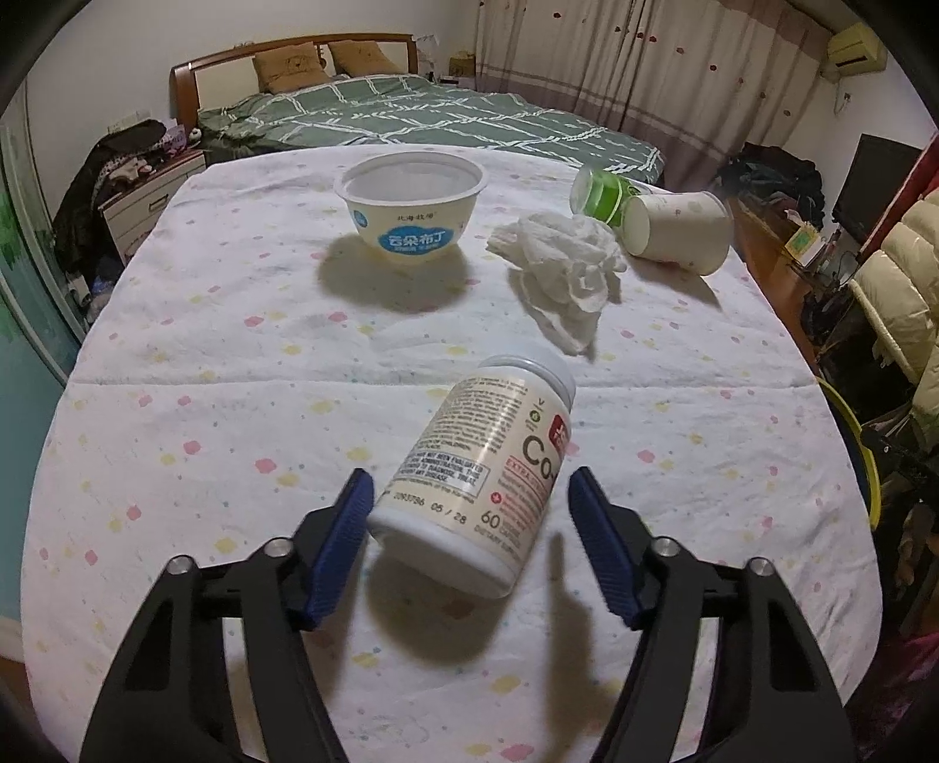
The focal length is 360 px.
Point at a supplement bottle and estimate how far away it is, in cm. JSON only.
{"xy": [479, 469], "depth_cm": 9.2}
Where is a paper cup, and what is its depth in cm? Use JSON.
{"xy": [674, 229], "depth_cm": 22.7}
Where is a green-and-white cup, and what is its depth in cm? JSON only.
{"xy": [598, 191], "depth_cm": 27.1}
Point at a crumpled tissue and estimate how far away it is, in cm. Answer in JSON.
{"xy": [566, 275], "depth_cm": 19.0}
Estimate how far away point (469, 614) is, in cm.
10.5
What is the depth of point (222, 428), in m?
0.132
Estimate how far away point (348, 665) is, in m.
0.088
